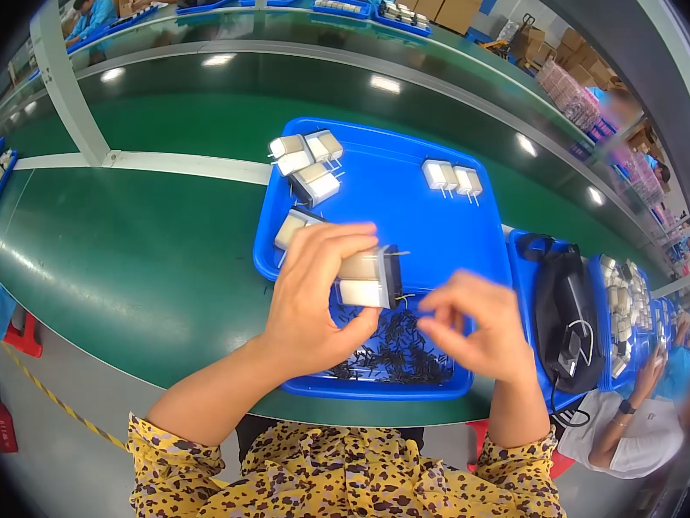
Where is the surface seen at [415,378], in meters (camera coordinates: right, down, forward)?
(0.086, 0.149, 0.298)

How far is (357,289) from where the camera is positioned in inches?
8.19

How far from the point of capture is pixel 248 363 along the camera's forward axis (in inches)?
7.93

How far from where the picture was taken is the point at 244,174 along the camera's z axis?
35.2 cm

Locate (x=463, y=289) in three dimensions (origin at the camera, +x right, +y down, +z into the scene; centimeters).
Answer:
(9.1, 2.4, 18.9)

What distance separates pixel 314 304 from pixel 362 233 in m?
0.07

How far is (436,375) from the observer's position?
0.30m

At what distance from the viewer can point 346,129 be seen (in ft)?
1.19

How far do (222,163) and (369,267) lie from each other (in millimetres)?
299

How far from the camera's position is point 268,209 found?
0.927ft

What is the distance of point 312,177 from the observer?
1.016 ft

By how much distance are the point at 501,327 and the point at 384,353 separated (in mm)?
163

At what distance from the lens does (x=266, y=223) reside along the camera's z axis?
10.95 inches

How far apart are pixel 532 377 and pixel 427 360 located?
140 mm

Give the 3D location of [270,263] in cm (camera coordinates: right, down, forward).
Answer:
(-7.6, 0.4, 26.2)

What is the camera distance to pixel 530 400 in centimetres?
19.9

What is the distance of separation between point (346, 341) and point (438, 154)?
335mm

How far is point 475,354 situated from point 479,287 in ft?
0.18
